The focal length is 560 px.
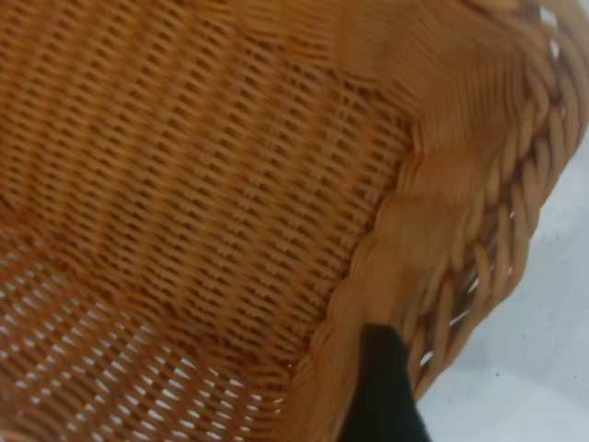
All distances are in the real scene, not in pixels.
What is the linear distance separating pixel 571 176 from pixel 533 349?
0.220 feet

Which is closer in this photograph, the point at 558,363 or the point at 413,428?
the point at 413,428

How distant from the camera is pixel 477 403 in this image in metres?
0.224

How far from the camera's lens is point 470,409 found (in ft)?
0.737

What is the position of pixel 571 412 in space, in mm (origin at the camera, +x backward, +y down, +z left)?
(-214, 71, -107)

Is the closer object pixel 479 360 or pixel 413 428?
pixel 413 428

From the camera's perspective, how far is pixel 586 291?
0.210 meters

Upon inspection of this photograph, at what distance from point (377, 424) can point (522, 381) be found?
156 millimetres

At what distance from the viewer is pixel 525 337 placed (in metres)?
0.217

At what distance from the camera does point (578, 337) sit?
21.2 cm

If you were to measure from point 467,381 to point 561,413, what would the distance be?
0.035m

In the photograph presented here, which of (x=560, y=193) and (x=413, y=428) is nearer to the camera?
(x=413, y=428)

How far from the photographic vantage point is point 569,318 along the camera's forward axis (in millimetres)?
212

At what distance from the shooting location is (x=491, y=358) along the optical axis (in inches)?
8.70

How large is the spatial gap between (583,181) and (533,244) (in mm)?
29

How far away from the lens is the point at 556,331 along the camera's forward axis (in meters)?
0.214

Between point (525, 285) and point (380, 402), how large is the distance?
14.5cm

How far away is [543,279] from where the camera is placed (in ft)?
0.701

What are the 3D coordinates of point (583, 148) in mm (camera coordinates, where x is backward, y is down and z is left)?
(-207, -28, -108)

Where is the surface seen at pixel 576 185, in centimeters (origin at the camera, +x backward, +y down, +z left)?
(-20.8, -1.5, -10.6)
